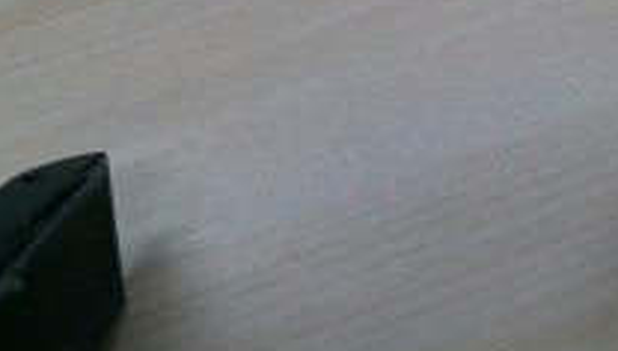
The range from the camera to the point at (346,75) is 12 centimetres.
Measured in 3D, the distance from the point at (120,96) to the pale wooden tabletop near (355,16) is 5 centimetres.
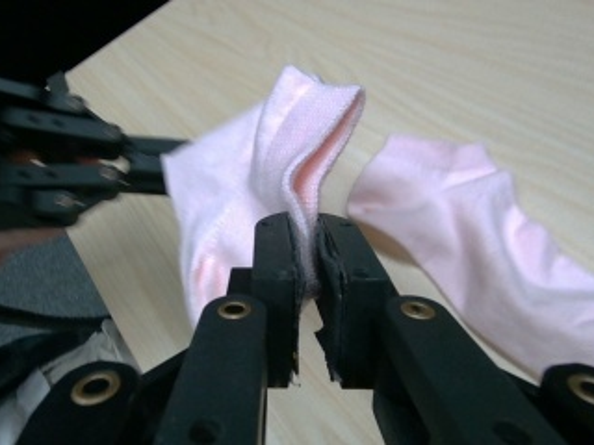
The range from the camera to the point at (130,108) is 38 centimetres.
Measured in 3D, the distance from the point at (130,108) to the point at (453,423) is 40 centimetres.
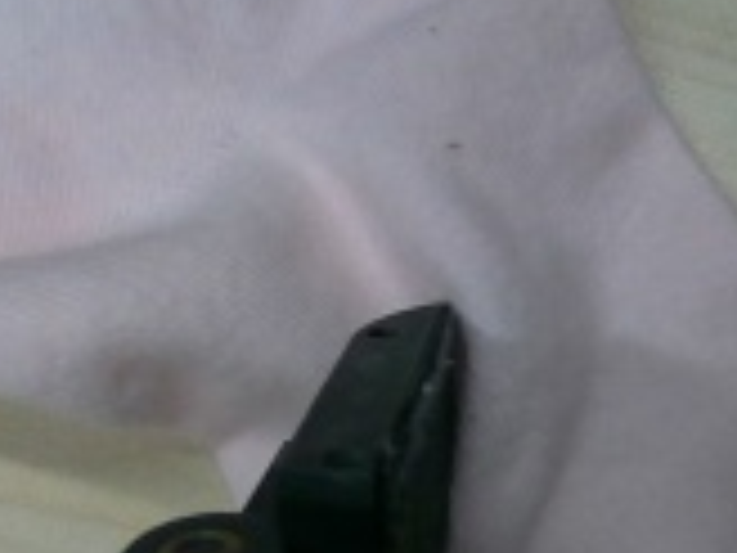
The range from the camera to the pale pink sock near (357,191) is 11 centimetres.
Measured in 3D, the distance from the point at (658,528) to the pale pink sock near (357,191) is 5 centimetres.
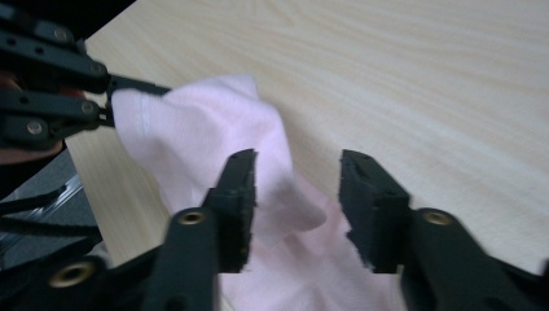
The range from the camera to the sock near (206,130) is 13 centimetres.
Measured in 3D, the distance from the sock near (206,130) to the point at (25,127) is 8 centimetres.
